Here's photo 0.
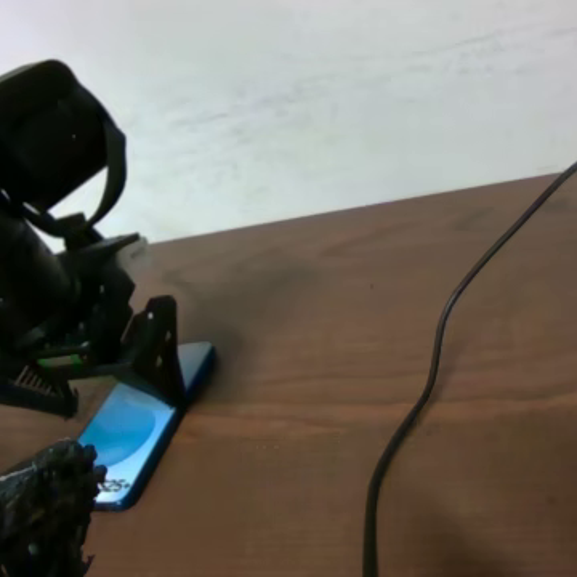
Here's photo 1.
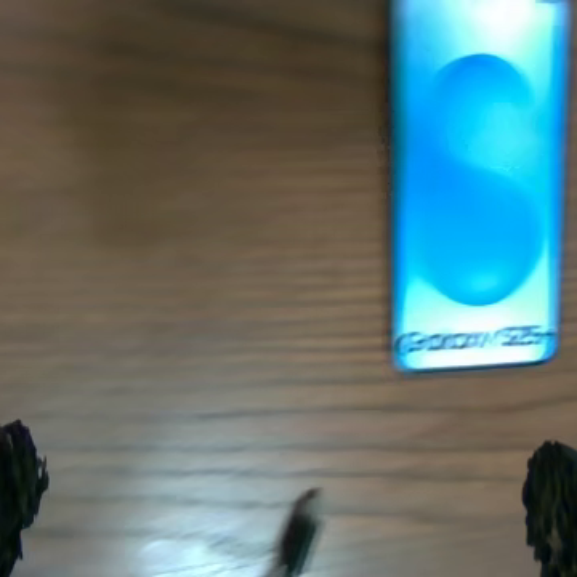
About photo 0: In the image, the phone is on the left.
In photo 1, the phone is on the right.
